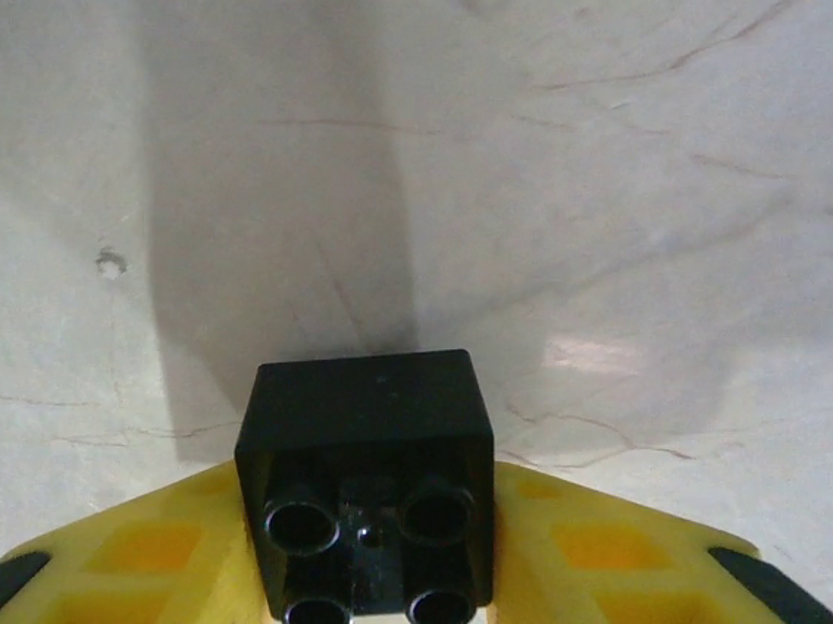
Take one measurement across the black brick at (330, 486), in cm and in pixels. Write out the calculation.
True size ~ 3.3 cm
Opposite edges: (240, 486), (494, 486)
Size in the image = 494 - 240 = 254 px
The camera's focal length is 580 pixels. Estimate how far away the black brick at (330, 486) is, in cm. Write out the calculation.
Distance from the camera = focal length * true size / size in the image = 580 * 3.3 / 254 = 7.5 cm
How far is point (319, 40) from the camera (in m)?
0.074
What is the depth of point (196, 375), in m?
0.093
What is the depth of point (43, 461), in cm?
9.9
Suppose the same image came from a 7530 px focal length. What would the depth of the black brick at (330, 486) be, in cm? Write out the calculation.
Distance from the camera = focal length * true size / size in the image = 7530 * 3.3 / 254 = 97.8 cm
